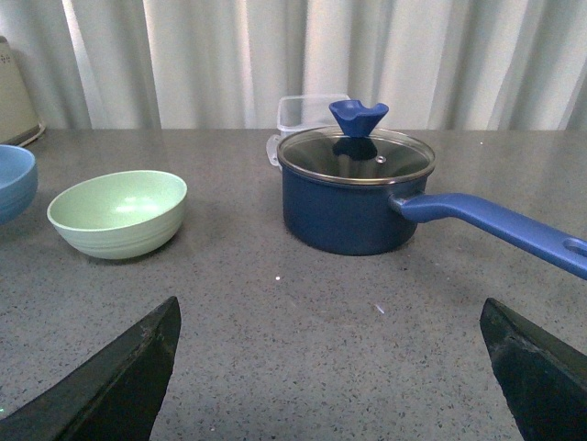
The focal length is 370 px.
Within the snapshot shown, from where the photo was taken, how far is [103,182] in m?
0.42

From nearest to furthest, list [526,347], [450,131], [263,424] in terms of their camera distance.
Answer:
[526,347], [263,424], [450,131]

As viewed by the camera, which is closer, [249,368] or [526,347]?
[526,347]

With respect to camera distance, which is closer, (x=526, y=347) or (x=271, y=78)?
(x=526, y=347)

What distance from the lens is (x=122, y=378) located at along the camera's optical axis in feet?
0.23

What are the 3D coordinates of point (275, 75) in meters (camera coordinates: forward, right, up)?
(0.724, -0.037, 0.296)

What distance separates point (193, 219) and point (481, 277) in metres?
0.33

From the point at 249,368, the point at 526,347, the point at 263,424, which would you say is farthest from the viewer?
the point at 249,368

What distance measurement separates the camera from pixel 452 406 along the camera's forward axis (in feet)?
0.79

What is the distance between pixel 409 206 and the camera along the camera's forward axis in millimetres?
323

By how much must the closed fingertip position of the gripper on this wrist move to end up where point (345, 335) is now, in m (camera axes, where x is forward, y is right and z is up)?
(0.191, 0.033, -0.066)

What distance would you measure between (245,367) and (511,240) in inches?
8.24

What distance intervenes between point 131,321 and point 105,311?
0.03 metres

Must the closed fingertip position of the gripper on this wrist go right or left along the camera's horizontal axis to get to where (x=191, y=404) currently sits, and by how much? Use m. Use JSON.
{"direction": "left", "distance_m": 0.076}

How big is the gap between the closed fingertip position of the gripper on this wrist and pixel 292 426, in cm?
16.6

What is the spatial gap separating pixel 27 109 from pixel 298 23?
0.56m

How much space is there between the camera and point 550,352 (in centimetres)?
7.7

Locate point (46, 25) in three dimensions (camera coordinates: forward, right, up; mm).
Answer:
(695, -475, 383)

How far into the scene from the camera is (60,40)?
704 millimetres

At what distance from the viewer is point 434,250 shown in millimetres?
393

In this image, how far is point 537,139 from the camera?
2.357 ft

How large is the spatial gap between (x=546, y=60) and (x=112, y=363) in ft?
3.07

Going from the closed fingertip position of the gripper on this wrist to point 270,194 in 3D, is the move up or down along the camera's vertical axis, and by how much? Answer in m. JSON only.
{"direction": "up", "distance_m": 0.065}

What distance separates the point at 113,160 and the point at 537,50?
2.776ft

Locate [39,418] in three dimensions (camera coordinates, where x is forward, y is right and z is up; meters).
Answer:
(0.059, -0.042, -0.032)

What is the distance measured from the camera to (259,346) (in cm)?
28.2
